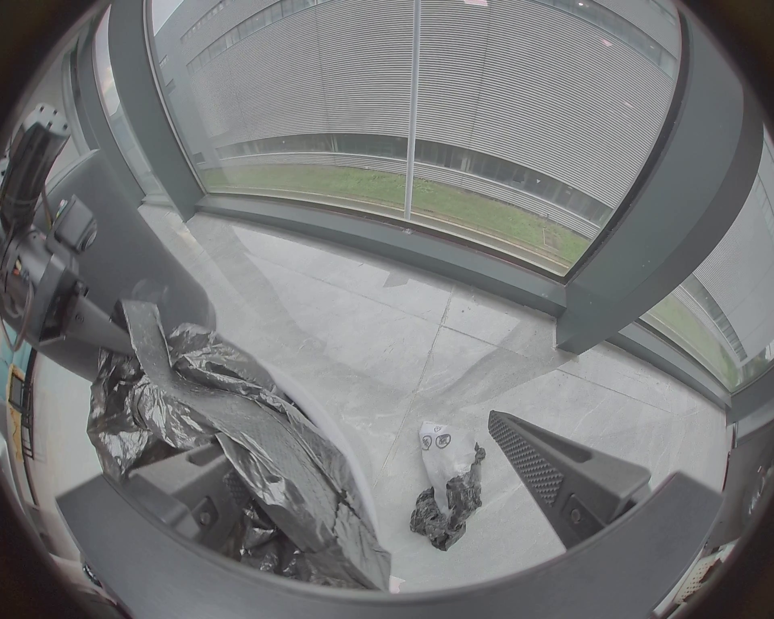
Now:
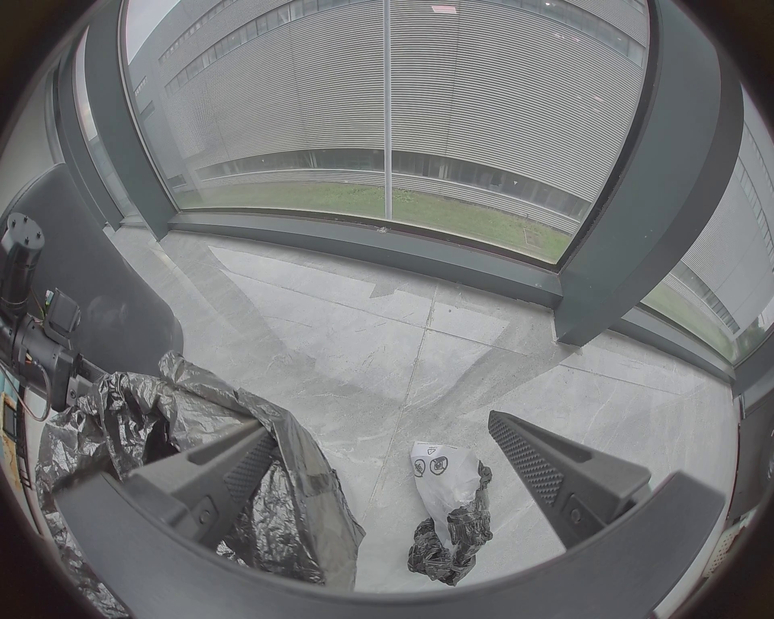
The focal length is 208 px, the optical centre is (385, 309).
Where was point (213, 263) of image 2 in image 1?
[243, 249]
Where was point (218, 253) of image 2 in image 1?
[246, 239]
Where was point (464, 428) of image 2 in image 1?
[466, 414]
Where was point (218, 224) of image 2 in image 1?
[248, 211]
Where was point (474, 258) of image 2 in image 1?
[489, 265]
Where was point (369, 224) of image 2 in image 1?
[395, 224]
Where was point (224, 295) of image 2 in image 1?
[256, 281]
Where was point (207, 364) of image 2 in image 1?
[241, 343]
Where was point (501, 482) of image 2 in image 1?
[493, 465]
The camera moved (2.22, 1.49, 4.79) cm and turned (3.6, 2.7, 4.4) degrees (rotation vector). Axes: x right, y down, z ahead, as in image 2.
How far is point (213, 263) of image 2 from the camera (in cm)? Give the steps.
Same point in image 1: (243, 249)
Lens distortion: too large to triangulate
Estimated depth ≈ 45.0 cm
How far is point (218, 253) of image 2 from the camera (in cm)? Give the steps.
Same point in image 1: (246, 239)
Lens distortion: too large to triangulate
Estimated depth ≈ 47.1 cm
